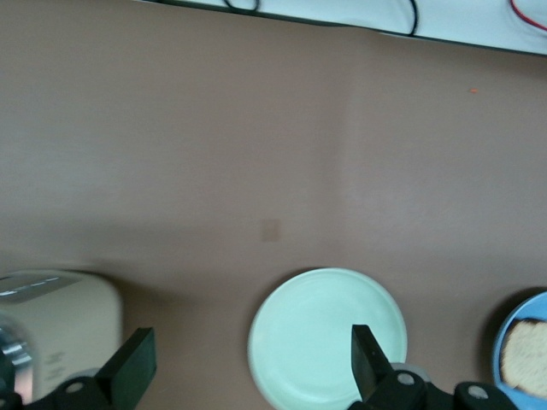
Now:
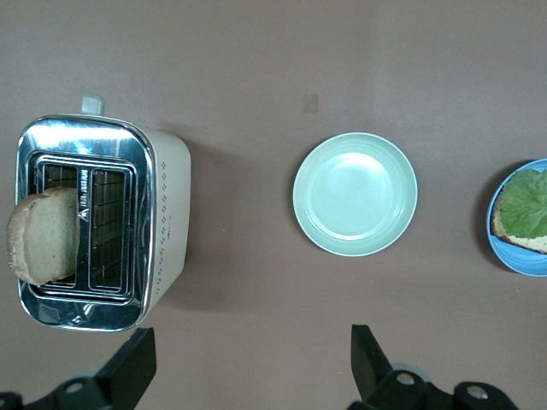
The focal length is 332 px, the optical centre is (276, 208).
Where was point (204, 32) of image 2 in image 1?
[140, 151]
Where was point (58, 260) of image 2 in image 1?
out of view
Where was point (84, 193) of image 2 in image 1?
out of view
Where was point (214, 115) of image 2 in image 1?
[153, 248]
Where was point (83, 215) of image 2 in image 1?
out of view
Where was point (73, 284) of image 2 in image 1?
out of view
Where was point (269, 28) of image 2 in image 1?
[218, 146]
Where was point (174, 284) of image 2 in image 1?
out of view
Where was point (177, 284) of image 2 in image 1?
out of view
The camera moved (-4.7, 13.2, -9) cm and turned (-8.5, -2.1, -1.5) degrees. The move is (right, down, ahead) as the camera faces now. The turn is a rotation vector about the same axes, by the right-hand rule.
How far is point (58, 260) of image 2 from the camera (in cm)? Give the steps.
Same point in image 1: out of view, so can't triangulate
Depth by eye ≈ 36.9 cm
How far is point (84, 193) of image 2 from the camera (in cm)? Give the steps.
Same point in image 1: out of view, so can't triangulate
Depth by eye ≈ 36.1 cm
